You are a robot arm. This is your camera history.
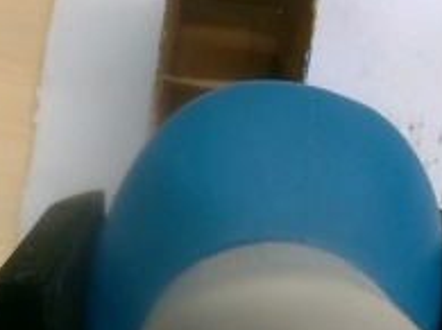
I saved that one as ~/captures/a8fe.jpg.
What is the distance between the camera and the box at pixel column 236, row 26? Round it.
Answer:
49 cm
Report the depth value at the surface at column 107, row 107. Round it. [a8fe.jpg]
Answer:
50 cm
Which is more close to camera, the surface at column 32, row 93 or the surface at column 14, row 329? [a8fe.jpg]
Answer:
the surface at column 14, row 329
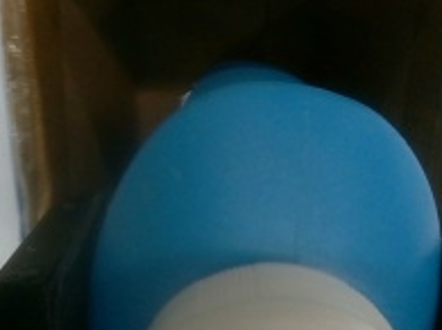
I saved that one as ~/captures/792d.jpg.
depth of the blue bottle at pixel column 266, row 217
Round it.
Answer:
7 cm
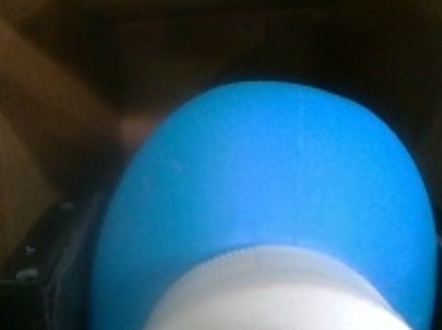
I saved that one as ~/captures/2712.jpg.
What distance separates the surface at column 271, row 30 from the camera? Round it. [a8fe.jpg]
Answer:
49 cm
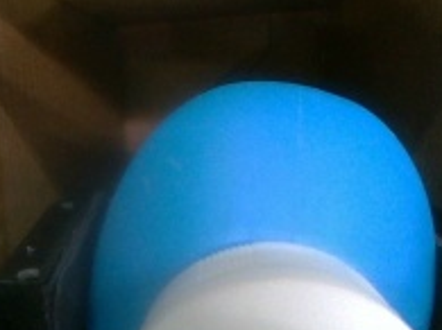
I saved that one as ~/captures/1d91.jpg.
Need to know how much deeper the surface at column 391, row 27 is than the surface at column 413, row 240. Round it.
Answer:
4 cm
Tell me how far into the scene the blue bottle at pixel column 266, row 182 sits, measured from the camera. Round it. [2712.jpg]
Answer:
7 cm
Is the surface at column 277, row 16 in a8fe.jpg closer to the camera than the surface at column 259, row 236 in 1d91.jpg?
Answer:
no
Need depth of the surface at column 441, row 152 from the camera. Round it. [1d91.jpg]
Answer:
9 cm
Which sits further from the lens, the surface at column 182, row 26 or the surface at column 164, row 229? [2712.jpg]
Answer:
the surface at column 182, row 26
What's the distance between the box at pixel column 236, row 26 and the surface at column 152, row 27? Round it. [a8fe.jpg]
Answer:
8 cm
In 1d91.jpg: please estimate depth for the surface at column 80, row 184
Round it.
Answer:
15 cm
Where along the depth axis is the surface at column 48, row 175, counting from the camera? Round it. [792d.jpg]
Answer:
10 cm
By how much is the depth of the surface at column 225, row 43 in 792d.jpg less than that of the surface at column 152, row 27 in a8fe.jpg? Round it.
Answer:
23 cm
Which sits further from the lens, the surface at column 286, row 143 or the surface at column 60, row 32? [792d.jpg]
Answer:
the surface at column 60, row 32
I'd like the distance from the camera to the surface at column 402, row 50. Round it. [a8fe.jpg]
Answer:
50 cm
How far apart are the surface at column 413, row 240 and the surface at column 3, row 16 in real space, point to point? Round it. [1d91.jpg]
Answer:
8 cm
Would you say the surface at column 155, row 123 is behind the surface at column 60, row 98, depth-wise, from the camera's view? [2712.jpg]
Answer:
yes
